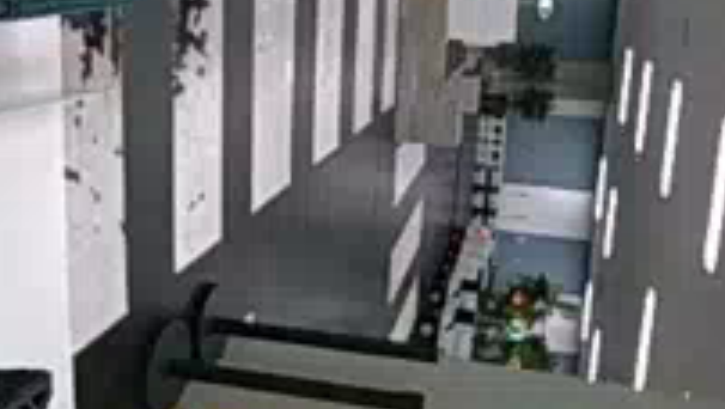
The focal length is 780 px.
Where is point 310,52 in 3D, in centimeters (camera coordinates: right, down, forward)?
(-27.0, -79.3, 398.3)

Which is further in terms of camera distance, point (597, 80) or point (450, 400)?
point (597, 80)

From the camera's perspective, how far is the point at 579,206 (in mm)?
14169

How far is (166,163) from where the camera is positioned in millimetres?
2538

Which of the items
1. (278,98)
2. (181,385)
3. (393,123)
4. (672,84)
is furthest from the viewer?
(672,84)

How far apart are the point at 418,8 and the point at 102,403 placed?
529.8 centimetres

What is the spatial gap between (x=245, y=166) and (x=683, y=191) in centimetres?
573.2

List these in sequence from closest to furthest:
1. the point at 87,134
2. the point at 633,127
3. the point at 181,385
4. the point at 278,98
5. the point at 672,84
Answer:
the point at 87,134
the point at 181,385
the point at 278,98
the point at 672,84
the point at 633,127

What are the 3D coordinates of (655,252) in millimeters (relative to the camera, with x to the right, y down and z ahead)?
(3221, 523, 8702)

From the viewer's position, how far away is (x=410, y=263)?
833.8 centimetres

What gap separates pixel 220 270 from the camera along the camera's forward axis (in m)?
3.126

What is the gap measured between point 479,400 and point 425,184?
19.651 ft

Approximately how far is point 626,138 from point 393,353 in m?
9.630

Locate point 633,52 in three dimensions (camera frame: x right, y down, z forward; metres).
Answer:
(4.094, -2.318, 11.682)

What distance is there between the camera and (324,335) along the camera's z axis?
2952mm

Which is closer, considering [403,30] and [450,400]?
[450,400]

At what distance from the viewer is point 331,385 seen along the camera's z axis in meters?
2.526

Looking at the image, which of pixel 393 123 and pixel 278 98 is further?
pixel 393 123

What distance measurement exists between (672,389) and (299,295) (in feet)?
14.897

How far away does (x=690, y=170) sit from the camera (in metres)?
7.410

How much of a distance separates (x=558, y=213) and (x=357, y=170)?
958.0cm

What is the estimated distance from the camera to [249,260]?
342.4 cm

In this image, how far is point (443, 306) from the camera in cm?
978.6
